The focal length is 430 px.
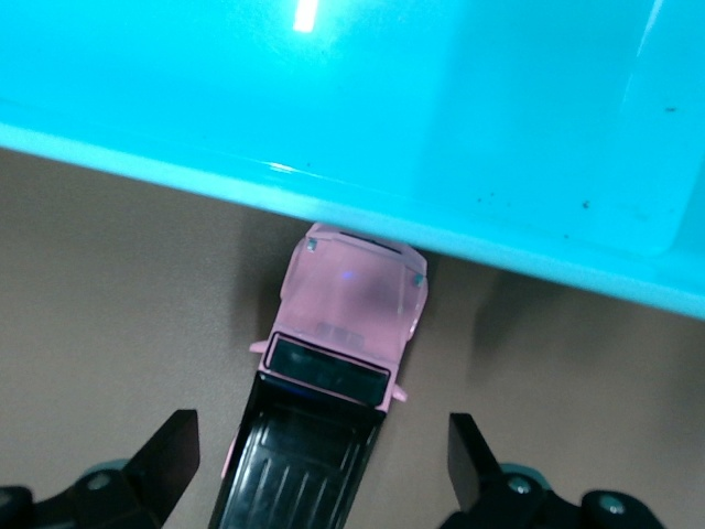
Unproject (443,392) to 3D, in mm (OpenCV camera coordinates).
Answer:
(36, 52, 175)

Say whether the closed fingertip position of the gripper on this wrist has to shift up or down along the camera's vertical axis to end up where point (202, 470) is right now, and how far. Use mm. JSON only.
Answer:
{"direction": "down", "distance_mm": 30}

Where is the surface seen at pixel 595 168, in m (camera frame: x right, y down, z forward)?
(0.088, -0.036, 0.155)

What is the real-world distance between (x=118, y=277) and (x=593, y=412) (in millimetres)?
201

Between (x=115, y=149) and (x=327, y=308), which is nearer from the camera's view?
(x=115, y=149)

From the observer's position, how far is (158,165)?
0.368 ft

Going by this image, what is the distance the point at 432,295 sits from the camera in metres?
0.17

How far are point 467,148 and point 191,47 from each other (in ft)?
0.36

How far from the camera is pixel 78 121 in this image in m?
0.15

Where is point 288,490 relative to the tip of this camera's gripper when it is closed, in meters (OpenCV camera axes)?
(-0.013, 0.021, -0.012)

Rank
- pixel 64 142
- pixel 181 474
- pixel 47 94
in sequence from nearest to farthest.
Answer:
pixel 64 142 < pixel 181 474 < pixel 47 94

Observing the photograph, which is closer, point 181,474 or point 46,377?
point 181,474

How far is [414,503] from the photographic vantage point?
18.3 centimetres

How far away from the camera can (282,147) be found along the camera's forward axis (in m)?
0.16

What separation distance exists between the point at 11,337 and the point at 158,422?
0.07 meters

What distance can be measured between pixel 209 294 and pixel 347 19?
0.386 ft

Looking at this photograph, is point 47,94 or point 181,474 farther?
point 47,94

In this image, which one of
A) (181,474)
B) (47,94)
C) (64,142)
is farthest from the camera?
(47,94)

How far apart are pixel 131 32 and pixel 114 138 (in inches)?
2.07

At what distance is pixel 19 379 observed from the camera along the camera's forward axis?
7.11 inches

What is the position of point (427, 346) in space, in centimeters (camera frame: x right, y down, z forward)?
(3.0, 3.3, 17.3)

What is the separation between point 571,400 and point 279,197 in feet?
0.47

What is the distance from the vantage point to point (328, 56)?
15.6 centimetres

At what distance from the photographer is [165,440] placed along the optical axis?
12.6 cm

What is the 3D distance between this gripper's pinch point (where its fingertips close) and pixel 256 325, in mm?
48

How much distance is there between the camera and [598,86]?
15.2 cm

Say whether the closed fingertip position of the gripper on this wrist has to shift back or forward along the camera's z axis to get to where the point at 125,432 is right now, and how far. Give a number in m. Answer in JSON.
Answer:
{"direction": "forward", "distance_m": 0.019}
